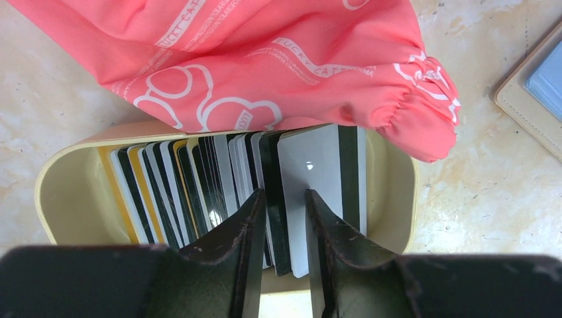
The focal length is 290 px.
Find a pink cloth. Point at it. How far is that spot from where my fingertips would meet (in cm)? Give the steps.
Where the fingertips would meet: at (285, 196), depth ≈ 14.9 cm
Pink cloth: at (223, 64), depth ≈ 11.0 cm
Forward = object depth − fingertip depth = 11.0 − 14.9 = -3.9 cm
Right of the fingertips ≈ -2.4 cm
Down from the fingertips ≈ -5.6 cm
Distance = √(forward² + right² + down²) = √((-3.9)² + (-2.4)² + (-5.6)²) = 7.2 cm
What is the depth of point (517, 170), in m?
0.19
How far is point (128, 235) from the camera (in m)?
0.18
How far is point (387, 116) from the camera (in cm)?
9.3
